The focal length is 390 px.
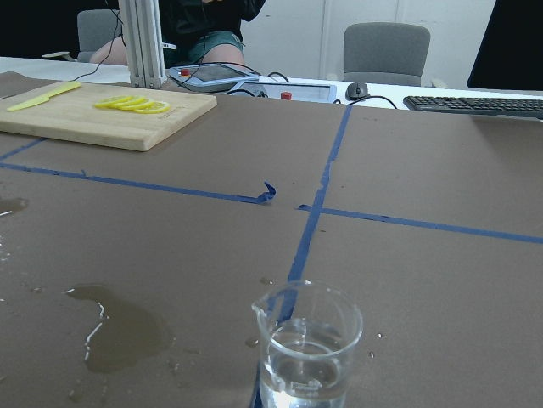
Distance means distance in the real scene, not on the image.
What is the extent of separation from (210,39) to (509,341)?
1627 millimetres

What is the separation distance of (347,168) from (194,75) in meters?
0.934

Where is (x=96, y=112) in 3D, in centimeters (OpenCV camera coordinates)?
(-26.9, -13.7, 59.9)

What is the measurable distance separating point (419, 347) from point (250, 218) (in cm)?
18.8

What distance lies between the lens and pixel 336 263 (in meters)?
0.320

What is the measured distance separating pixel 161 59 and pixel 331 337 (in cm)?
67.7

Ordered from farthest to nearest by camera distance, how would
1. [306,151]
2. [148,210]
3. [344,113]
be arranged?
[344,113] → [306,151] → [148,210]

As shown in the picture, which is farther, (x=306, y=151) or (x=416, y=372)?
(x=306, y=151)

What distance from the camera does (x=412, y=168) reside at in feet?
1.598

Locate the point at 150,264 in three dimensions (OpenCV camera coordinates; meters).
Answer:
(-0.097, 0.049, 0.313)

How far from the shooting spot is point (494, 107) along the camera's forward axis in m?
1.054

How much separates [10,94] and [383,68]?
1.826m

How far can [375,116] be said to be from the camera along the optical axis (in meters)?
0.674

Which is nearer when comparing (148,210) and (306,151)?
(148,210)

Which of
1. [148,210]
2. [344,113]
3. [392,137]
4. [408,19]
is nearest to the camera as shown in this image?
[148,210]

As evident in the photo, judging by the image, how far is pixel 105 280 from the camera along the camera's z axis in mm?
295

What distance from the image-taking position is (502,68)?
0.708 meters

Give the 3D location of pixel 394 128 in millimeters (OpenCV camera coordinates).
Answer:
(193, -116, 618)

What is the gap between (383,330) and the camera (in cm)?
26.0

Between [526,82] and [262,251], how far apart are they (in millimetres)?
674

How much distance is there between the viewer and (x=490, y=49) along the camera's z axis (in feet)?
2.258

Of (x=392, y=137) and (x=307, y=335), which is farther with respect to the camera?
(x=392, y=137)

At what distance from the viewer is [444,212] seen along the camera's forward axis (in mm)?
397
